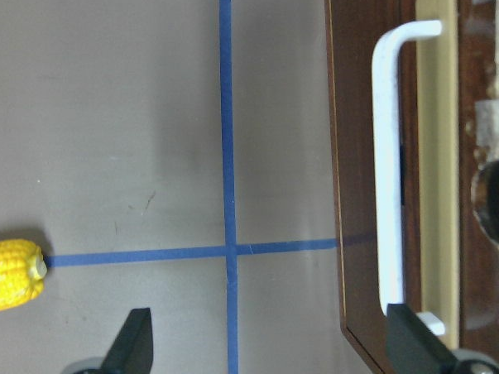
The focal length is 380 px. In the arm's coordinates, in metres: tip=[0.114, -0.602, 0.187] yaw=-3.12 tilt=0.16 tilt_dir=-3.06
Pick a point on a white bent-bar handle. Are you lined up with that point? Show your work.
White bent-bar handle: at (386, 101)
Spot straight below the gripper: (218, 219)
Offset right in the picture ≈ 0.071 m
Offset up in the picture ≈ 0.090 m
Picture right, in the arm's axes = (cos(yaw), sin(yaw)) = (cos(-3.12), sin(-3.12)) = (-1.000, -0.022)
Picture up, in the arm's axes = (-sin(yaw), cos(yaw)) = (0.022, -1.000)
Move = offset right × picture right + offset up × picture up = 0.071 × (-1.000, -0.022) + 0.090 × (0.022, -1.000) = (-0.069, -0.092) m
Target = tip + move = (0.114, -0.602) + (-0.069, -0.092) = (0.045, -0.694) m
Distance to move = √((-0.069)² + (-0.092)²) = 0.115 m
Lined up (within 0.02 m)? 0.115 ≥ 0.02, so no
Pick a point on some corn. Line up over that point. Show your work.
Corn: at (7, 268)
Spot straight below the gripper: (218, 219)
Offset right in the picture ≈ -0.162 m
Offset up in the picture ≈ -0.019 m
Picture right, in the arm's axes = (cos(yaw), sin(yaw)) = (cos(-3.12), sin(-3.12)) = (-1.000, -0.022)
Picture up, in the arm's axes = (-sin(yaw), cos(yaw)) = (0.022, -1.000)
Move = offset right × picture right + offset up × picture up = -0.162 × (-1.000, -0.022) + (-0.019) × (0.022, -1.000) = (0.162, 0.023) m
Target = tip + move = (0.114, -0.602) + (0.162, 0.023) = (0.276, -0.579) m
Distance to move = √(0.162² + 0.023²) = 0.164 m
Lined up to begin with (within 0.02 m)? 0.164 ≥ 0.02, so no
